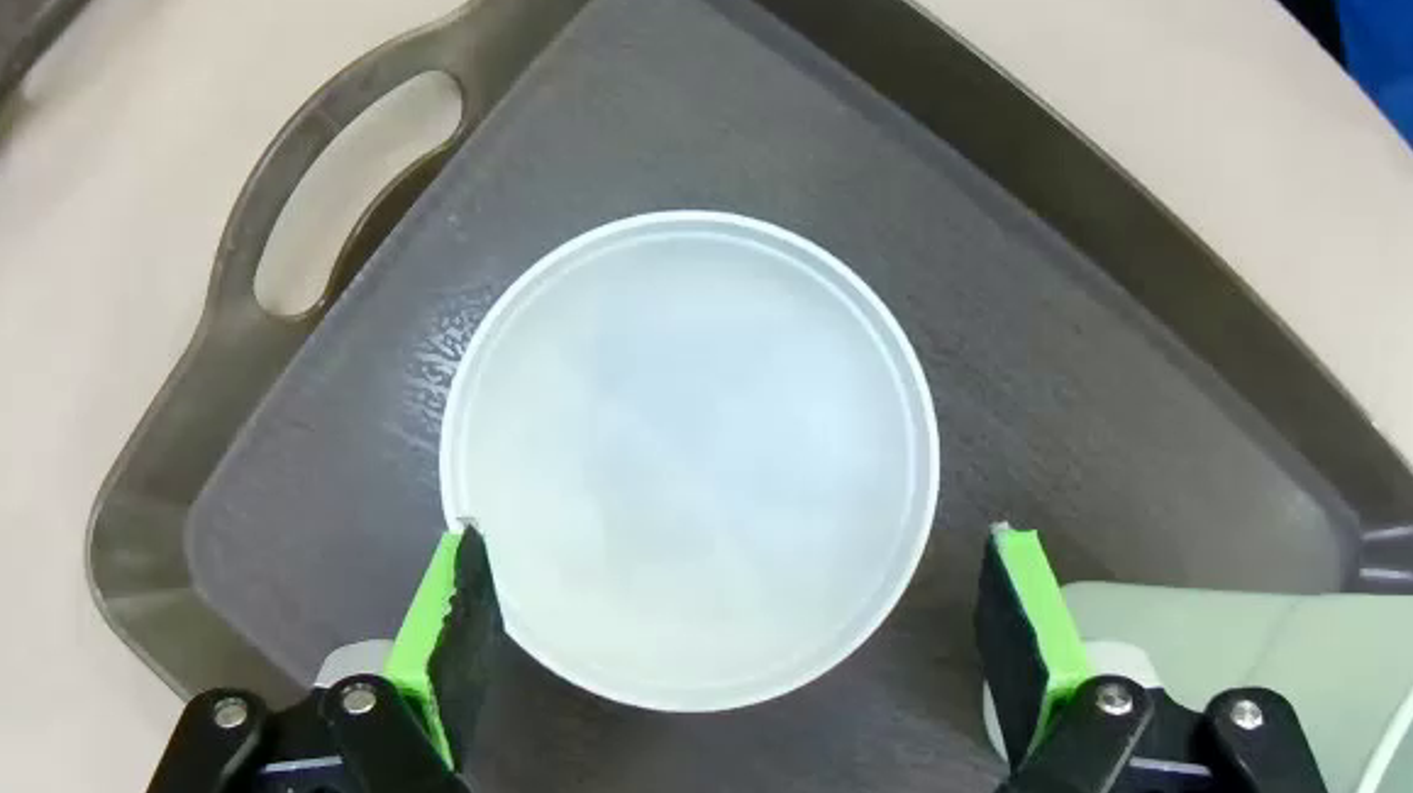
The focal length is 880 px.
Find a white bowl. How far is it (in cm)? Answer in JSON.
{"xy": [691, 440], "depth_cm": 23.4}
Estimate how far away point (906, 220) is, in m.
0.267
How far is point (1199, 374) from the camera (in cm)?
27.4
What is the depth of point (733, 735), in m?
0.236
